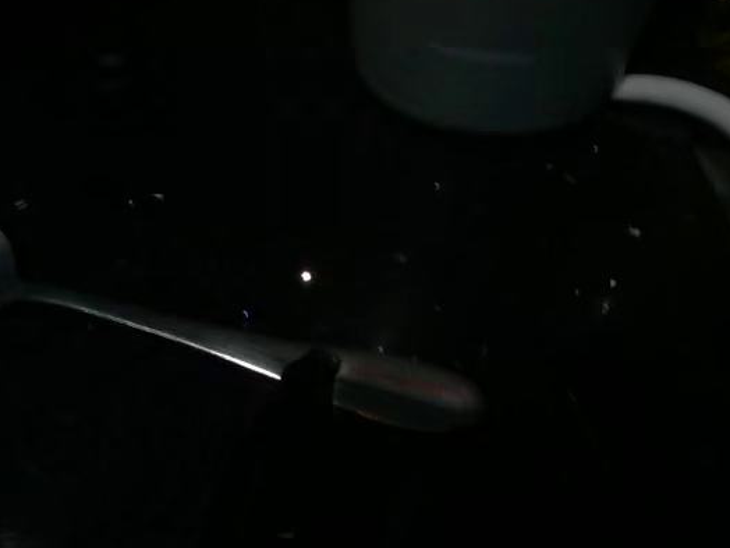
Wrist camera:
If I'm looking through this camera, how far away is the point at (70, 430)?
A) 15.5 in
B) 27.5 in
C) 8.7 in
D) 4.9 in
D

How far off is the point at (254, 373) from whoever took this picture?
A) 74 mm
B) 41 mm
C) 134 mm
C

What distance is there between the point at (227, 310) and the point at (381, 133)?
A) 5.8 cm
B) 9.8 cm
B

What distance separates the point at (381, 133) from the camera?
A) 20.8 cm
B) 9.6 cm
A

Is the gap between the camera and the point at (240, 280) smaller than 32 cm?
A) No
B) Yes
B

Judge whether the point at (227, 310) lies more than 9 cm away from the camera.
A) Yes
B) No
A

